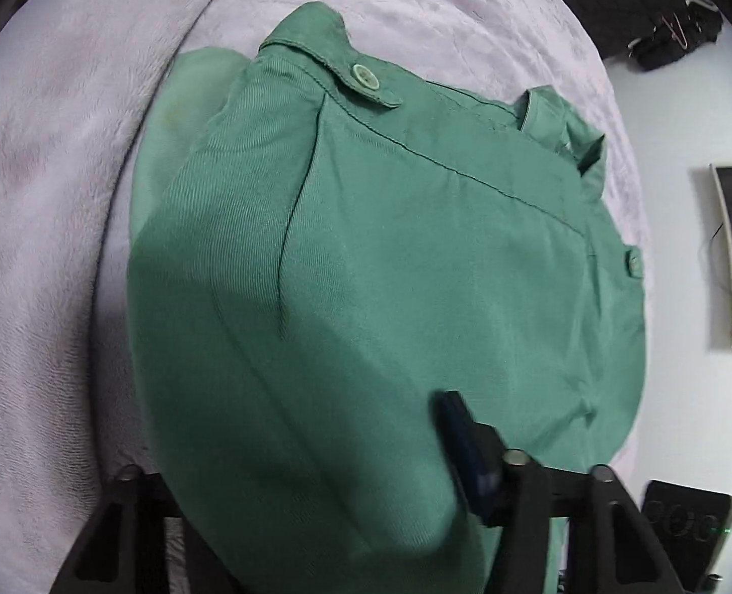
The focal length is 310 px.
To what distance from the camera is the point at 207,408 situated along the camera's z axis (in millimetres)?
67

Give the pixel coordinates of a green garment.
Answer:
(389,275)

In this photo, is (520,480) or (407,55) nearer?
(520,480)

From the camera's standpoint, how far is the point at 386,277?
0.128 meters

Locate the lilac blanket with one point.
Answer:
(37, 225)

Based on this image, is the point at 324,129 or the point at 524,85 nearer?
the point at 324,129

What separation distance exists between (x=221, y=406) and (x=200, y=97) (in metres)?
0.112

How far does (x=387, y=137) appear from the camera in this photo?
0.137 meters

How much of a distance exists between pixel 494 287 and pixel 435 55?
0.554ft

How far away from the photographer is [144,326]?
0.212 ft

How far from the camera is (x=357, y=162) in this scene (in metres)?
0.126

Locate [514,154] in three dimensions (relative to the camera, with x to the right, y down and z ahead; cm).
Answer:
(10.0, -9.8, 17.8)

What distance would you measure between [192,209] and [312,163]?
0.051 m

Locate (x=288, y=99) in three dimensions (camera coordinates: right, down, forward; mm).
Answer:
(-31, -80, 104)

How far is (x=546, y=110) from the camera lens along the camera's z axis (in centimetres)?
19.7

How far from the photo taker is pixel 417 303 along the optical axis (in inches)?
5.26

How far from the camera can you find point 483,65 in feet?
0.617

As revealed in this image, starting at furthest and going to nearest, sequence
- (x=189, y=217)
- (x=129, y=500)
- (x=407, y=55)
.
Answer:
1. (x=407, y=55)
2. (x=189, y=217)
3. (x=129, y=500)

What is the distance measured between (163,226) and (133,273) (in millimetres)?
16
